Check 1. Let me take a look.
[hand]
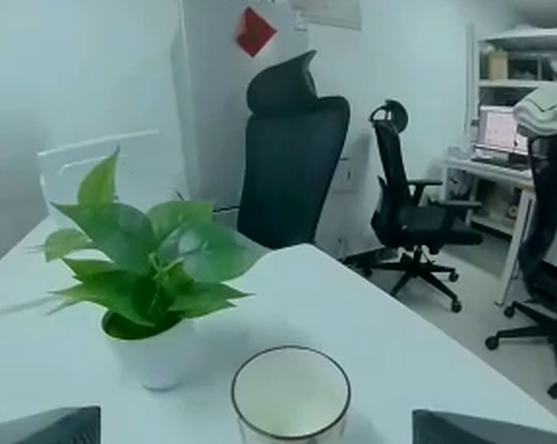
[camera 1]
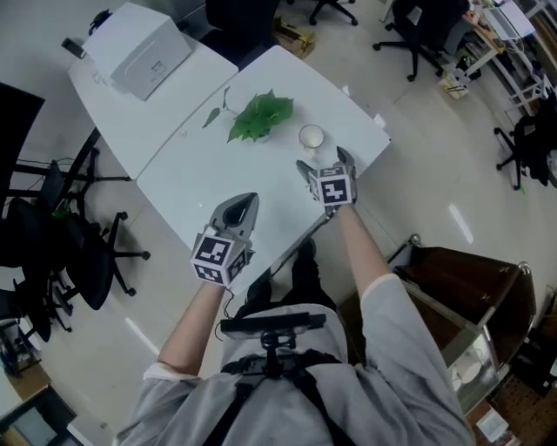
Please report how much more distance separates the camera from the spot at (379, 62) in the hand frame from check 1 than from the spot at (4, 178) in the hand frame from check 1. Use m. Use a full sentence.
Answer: From the camera, the spot at (379, 62) in the hand frame from check 1 is more distant than the spot at (4, 178) in the hand frame from check 1 by 0.62 m.
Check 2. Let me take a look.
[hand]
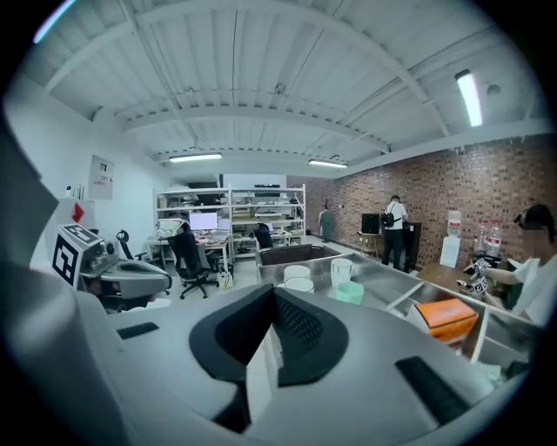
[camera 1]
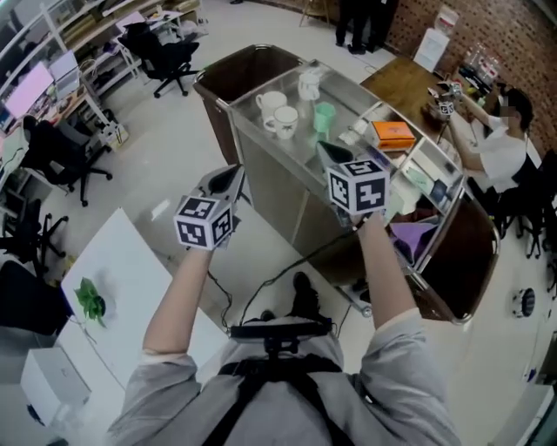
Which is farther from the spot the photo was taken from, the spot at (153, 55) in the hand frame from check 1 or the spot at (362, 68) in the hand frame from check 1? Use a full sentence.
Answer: Between the spot at (153, 55) in the hand frame from check 1 and the spot at (362, 68) in the hand frame from check 1, the one lying at greater depth is the spot at (362, 68) in the hand frame from check 1.
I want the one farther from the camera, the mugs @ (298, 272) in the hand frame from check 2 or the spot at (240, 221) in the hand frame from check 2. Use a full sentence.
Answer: Of the mugs @ (298, 272) in the hand frame from check 2 and the spot at (240, 221) in the hand frame from check 2, the one farther from the camera is the spot at (240, 221) in the hand frame from check 2.
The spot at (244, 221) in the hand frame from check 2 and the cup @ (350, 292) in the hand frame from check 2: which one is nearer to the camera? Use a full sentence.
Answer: Of the spot at (244, 221) in the hand frame from check 2 and the cup @ (350, 292) in the hand frame from check 2, nearest the camera position is the cup @ (350, 292) in the hand frame from check 2.
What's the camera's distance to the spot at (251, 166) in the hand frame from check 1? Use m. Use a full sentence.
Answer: From where the picture was taken, the spot at (251, 166) in the hand frame from check 1 is about 1.08 m away.
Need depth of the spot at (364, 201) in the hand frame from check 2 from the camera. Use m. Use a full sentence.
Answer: In camera coordinates, the spot at (364, 201) in the hand frame from check 2 has a depth of 3.34 m.
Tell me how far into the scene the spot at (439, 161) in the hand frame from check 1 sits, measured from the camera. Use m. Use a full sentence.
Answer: The spot at (439, 161) in the hand frame from check 1 appears at a camera distance of 2.39 m.
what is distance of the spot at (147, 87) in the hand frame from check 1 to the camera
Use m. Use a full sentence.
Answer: The photo places the spot at (147, 87) in the hand frame from check 1 at a depth of 1.43 m.
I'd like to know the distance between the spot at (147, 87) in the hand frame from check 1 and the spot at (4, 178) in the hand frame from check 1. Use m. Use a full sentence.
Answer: A straight line from the spot at (147, 87) in the hand frame from check 1 to the spot at (4, 178) in the hand frame from check 1 would be 0.90 m long.
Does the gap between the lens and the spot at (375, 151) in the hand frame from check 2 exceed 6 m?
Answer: no
